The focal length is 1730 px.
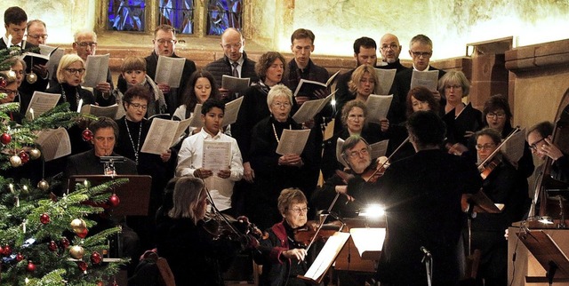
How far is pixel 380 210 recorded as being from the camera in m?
8.89

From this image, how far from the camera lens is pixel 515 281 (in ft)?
36.0

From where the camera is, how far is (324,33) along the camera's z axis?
18.6 m

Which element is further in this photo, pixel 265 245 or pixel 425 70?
pixel 425 70

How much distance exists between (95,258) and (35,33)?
5.32 metres

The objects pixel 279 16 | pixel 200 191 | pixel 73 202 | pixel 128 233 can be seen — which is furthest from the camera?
pixel 279 16

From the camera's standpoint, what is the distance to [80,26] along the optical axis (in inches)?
704

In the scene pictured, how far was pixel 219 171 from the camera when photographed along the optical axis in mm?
12968

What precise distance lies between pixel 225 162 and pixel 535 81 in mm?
4177

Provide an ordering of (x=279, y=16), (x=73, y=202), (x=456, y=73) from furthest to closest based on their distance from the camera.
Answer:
(x=279, y=16), (x=456, y=73), (x=73, y=202)

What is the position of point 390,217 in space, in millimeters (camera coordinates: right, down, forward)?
(541, 378, 8800)

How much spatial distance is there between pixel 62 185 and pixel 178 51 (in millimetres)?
6266

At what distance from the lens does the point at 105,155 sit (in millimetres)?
11836

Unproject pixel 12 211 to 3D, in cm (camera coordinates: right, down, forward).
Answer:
(-135, 34, 855)

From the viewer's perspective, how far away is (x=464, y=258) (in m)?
8.95

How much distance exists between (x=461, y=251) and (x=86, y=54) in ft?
19.6

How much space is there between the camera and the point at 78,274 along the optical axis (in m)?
8.89

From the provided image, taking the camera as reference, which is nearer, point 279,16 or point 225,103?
point 225,103

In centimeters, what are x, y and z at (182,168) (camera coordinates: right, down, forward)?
(-76, 19, 1296)

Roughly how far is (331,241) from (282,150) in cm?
334

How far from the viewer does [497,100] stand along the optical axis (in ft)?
45.3

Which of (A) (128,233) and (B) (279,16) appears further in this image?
(B) (279,16)

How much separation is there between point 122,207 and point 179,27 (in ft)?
29.4
